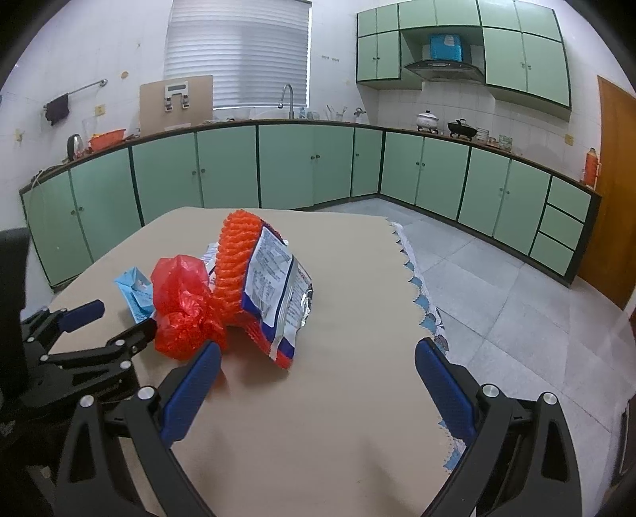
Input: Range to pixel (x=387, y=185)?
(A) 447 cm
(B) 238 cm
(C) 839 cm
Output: (B) 238 cm
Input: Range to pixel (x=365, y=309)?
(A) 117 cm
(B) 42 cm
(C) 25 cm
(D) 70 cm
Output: (C) 25 cm
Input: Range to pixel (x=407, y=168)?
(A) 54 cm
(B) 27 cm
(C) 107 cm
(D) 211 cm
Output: (D) 211 cm
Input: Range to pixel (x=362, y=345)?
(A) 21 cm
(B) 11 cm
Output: (A) 21 cm
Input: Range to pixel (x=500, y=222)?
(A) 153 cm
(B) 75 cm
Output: (A) 153 cm
